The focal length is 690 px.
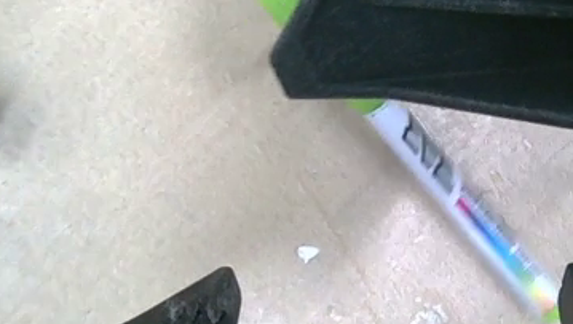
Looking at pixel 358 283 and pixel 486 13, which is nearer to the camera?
pixel 486 13

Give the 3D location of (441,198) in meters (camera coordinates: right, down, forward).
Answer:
(0.048, 0.012, 0.211)

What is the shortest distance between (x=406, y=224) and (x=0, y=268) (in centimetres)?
11.0

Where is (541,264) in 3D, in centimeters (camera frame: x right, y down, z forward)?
(8.5, 3.5, 21.9)

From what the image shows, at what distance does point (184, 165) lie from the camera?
0.200 m

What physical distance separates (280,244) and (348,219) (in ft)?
0.070

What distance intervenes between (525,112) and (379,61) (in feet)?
0.113

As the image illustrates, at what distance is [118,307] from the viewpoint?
20.4cm

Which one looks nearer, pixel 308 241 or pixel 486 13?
pixel 486 13

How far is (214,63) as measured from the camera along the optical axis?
198 mm

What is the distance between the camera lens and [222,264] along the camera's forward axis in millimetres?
206

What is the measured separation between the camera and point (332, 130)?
0.204 meters

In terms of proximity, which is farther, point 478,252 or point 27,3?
point 478,252

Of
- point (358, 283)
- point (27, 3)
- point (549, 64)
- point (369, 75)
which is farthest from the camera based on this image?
point (358, 283)

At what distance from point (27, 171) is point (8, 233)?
1.7 cm

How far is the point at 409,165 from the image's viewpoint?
20.8cm

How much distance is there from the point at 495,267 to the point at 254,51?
10.2 centimetres

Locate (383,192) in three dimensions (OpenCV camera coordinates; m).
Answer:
(0.030, 0.009, 0.209)

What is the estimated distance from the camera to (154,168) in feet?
0.655

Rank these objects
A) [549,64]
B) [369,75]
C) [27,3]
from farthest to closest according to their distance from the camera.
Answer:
[27,3] → [369,75] → [549,64]

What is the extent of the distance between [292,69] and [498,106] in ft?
0.159

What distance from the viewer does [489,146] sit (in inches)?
8.30

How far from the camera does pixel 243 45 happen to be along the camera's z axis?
19.8 centimetres
